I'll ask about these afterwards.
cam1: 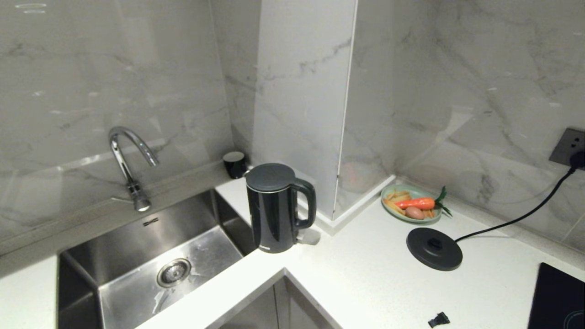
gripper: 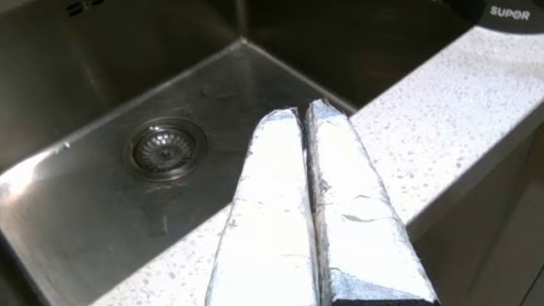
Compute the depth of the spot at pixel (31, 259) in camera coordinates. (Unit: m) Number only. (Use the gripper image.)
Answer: 0.625
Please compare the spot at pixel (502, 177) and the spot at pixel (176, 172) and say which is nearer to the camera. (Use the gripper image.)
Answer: spot at pixel (502, 177)
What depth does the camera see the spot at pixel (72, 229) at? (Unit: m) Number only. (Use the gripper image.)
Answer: 0.654
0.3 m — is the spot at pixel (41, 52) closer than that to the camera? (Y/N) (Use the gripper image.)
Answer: N
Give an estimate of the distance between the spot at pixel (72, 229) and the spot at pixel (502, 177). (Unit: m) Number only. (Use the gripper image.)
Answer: 0.496
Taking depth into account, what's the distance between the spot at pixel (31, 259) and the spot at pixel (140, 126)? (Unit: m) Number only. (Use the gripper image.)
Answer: 0.238
